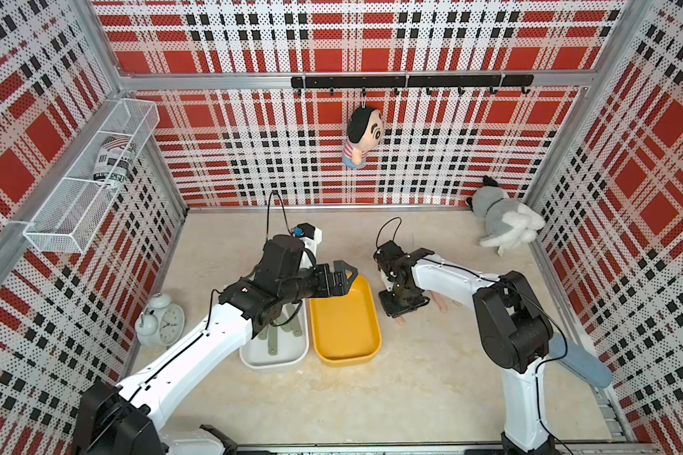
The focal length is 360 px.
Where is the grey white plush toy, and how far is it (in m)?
(510, 223), 1.041 m
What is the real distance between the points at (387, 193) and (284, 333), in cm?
60.4
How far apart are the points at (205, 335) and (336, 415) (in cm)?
45.8
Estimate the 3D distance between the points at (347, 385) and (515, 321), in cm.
44.8
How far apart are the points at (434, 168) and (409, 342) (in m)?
0.570
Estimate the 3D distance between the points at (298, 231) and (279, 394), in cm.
40.8
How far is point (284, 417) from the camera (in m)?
0.827
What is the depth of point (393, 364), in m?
0.902
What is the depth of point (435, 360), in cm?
90.2
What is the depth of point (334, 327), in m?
0.949
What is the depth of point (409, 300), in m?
0.857
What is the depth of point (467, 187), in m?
1.236
